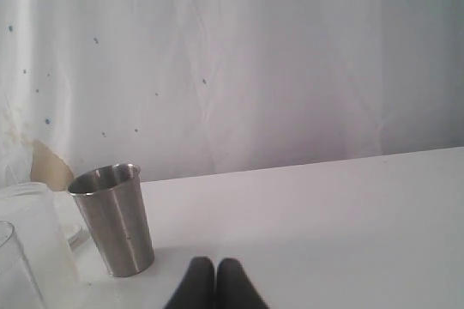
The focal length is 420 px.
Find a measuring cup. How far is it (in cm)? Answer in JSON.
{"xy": [24, 205], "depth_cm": 43.9}
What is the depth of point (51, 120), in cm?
86.4
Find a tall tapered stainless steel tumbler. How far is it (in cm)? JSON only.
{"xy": [105, 193], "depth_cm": 46.4}
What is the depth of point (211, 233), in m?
0.59
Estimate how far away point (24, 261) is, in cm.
34.6
